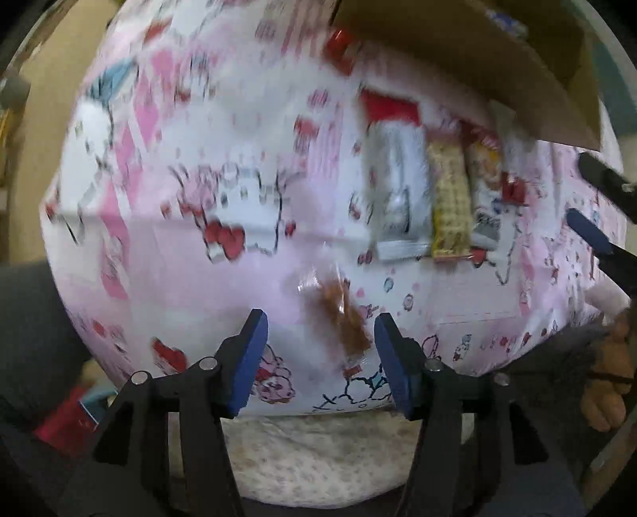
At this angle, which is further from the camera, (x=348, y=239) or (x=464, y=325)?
(x=464, y=325)

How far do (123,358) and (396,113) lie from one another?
9.59 inches

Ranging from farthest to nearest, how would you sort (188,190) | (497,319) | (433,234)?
(497,319), (433,234), (188,190)

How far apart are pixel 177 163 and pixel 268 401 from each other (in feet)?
0.533

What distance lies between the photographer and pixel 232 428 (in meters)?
0.185

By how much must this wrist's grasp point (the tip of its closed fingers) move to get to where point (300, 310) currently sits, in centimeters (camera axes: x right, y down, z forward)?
(-1.1, -0.4, 0.4)

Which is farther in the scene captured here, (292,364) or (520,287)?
(520,287)

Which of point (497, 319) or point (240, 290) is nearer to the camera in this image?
point (240, 290)

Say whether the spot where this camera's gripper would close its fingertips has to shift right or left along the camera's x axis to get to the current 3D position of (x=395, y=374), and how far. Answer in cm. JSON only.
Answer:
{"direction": "right", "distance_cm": 2.9}

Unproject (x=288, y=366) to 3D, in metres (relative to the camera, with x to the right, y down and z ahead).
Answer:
(-0.019, 0.068, 0.137)

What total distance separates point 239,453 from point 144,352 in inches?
5.04

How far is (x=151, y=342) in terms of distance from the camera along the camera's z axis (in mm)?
119

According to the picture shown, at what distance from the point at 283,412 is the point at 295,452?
0.238ft

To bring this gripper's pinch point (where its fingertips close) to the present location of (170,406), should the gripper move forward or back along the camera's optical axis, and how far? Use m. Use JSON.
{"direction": "back", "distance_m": 0.071}

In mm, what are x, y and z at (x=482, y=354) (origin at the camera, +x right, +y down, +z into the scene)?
(147, 90, 172)

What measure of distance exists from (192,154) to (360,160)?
0.327ft

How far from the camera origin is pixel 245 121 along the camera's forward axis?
12.3cm

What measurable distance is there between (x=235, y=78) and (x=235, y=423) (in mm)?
291

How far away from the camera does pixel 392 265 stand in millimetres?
145

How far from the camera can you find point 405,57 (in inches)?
5.54

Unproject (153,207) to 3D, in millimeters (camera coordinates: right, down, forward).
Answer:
(-94, -27, 114)

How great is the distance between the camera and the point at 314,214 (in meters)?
0.136

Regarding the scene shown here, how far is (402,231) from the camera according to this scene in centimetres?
13.7

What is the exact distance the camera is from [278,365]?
0.136m

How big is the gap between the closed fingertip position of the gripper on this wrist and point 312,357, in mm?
29

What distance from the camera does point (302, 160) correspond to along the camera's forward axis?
132 millimetres

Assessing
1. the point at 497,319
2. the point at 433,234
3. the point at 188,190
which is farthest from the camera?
the point at 497,319
